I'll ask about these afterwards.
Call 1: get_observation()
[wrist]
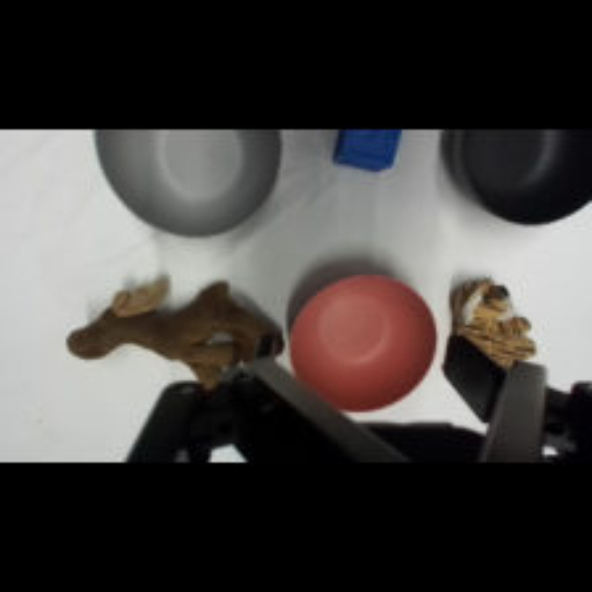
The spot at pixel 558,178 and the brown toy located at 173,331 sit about 48.3 cm from each other.
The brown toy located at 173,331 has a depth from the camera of 36.0 cm.
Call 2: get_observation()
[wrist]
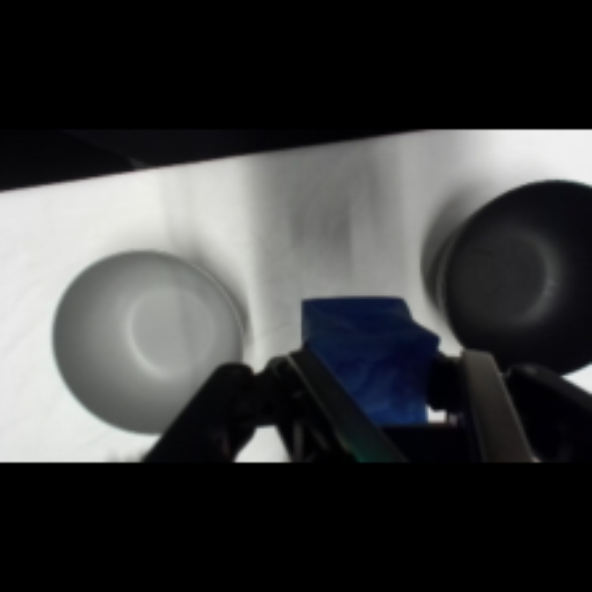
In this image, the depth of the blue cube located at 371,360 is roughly 12.2 cm.
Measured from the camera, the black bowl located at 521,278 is 33.8 cm away.
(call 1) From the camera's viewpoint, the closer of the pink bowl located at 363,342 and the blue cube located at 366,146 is the blue cube.
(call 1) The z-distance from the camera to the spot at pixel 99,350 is 35.6 cm.
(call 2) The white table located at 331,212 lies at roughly 33.2 cm from the camera.
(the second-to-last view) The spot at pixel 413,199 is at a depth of 39.1 cm.
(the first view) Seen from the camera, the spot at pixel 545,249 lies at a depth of 42.0 cm.
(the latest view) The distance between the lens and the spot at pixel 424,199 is 33.0 cm.
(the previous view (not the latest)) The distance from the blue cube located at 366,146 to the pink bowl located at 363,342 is 24.0 cm.
